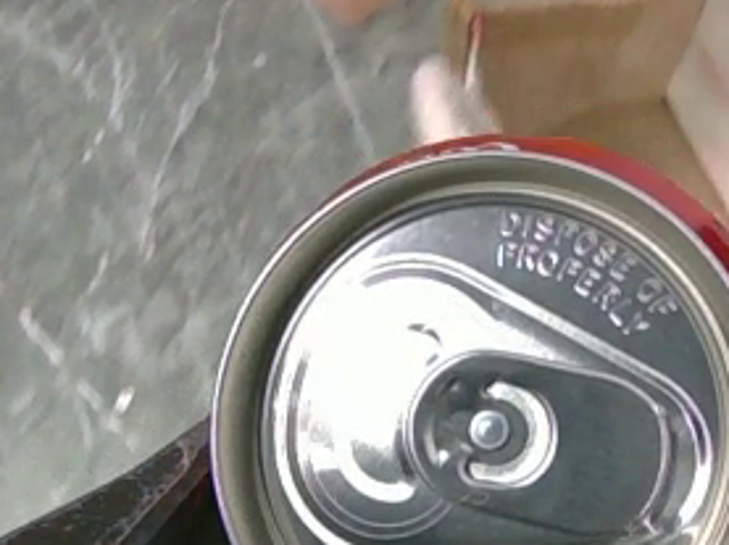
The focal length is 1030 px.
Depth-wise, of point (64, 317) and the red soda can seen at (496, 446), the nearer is the red soda can seen at (496, 446).
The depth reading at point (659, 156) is 482 millimeters.
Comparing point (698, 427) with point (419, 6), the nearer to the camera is point (698, 427).
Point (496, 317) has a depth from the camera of 99 millimeters.
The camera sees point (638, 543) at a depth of 93 millimeters.
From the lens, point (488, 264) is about 100 millimeters away.
